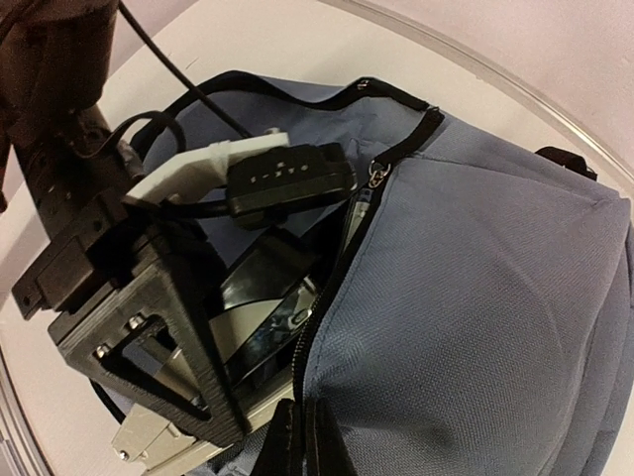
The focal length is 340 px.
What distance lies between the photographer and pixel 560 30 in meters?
0.222

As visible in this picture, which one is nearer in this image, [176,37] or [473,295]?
[473,295]

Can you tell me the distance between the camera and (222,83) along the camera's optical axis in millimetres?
250

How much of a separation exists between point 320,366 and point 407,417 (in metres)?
0.045

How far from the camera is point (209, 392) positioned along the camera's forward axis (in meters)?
0.117

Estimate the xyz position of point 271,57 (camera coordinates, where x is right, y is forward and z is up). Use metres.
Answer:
(-0.047, 0.383, 0.226)

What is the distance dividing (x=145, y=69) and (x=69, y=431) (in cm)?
51.6

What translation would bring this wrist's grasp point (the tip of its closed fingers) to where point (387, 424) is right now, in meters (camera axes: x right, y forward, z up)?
(0.030, 0.030, -0.025)

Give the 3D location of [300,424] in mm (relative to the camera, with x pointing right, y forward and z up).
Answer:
(-2, 78, -47)

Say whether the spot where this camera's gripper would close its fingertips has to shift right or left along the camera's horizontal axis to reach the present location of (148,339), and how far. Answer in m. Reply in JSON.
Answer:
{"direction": "left", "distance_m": 0.066}

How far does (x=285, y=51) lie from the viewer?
0.382 metres

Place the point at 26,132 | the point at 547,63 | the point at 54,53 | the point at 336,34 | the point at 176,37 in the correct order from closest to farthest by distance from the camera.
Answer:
1. the point at 54,53
2. the point at 26,132
3. the point at 547,63
4. the point at 336,34
5. the point at 176,37

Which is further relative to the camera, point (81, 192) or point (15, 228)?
point (15, 228)

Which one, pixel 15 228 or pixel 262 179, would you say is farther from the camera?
pixel 15 228

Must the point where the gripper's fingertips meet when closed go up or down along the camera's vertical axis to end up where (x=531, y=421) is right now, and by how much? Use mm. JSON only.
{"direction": "down", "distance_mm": 39}

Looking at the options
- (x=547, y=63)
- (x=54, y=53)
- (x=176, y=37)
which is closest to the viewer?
(x=54, y=53)

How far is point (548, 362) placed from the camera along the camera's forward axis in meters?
0.140

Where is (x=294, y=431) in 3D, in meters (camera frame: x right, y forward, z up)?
(-0.004, 0.075, -0.047)

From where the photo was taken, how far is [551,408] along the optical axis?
13.2 centimetres

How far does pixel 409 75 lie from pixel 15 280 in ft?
1.993

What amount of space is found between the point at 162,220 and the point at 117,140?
62 mm

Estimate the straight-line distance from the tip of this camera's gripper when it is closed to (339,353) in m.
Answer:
0.036

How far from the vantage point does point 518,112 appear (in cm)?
29.1

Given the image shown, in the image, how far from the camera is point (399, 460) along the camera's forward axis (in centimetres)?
11.6

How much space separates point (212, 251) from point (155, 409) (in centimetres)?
7.8

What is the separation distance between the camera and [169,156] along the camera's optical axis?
23.4cm

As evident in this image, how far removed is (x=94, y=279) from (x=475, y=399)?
0.519 ft
